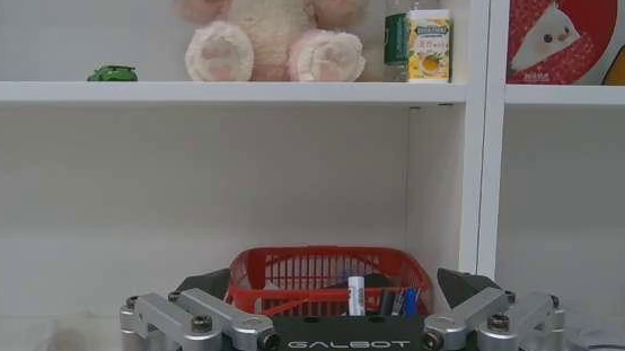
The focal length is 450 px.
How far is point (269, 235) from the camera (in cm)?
69.3
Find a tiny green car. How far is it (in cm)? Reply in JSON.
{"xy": [123, 72], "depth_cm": 49.2}
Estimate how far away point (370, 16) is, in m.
0.626
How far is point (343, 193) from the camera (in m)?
0.687
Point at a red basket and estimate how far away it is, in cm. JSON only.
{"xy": [266, 268], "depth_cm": 68.1}
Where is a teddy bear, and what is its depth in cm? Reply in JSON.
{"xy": [276, 5], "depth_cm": 53.0}
